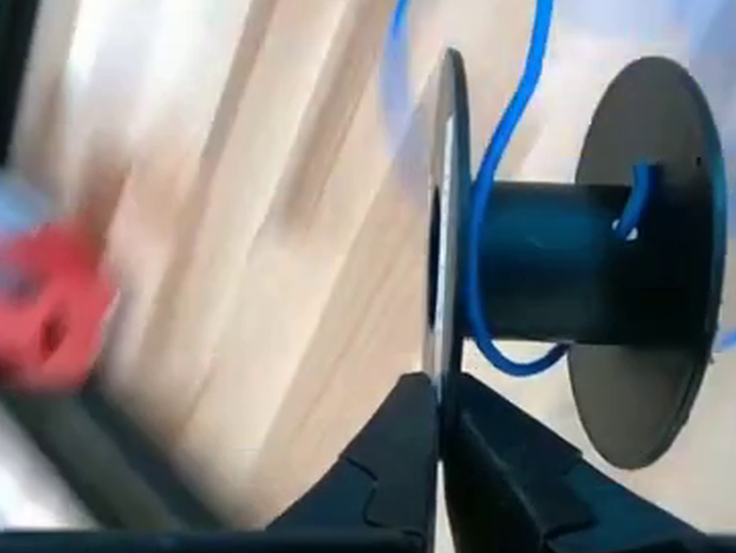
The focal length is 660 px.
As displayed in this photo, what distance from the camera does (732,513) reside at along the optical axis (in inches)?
7.65

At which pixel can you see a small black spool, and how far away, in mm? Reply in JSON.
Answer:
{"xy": [577, 266], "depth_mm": 117}

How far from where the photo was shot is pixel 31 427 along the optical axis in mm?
384

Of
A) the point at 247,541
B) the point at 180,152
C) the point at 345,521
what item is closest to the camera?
the point at 247,541

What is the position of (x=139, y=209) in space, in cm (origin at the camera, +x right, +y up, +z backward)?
(-11.2, 3.3, -32.5)

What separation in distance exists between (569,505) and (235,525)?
0.932ft

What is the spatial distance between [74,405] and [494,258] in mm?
306

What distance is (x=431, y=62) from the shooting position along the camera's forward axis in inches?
9.03

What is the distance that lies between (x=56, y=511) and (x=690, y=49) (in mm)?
400

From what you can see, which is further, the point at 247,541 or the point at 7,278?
the point at 7,278

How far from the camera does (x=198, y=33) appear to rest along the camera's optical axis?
0.943ft

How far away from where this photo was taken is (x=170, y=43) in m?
0.298

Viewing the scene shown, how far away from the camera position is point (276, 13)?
0.263 meters

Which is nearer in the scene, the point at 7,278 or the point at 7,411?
the point at 7,278

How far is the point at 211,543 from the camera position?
36mm

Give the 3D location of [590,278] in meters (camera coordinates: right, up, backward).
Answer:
(0.039, 0.000, -0.117)

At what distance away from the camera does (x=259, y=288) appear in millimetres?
289

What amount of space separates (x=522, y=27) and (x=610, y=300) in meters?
0.125
